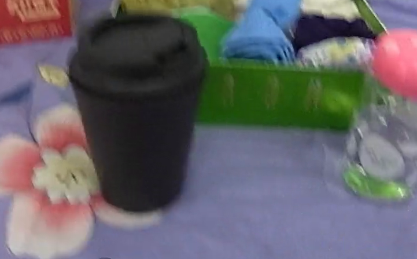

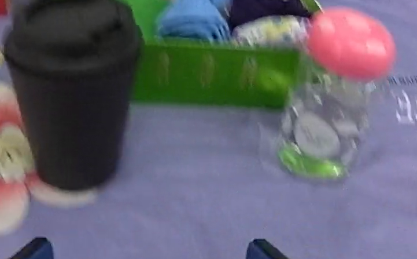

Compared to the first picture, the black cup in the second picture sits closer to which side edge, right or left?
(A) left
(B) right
A
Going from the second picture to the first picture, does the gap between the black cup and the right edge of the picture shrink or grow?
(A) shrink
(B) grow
A
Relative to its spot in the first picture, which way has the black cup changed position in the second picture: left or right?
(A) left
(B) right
A
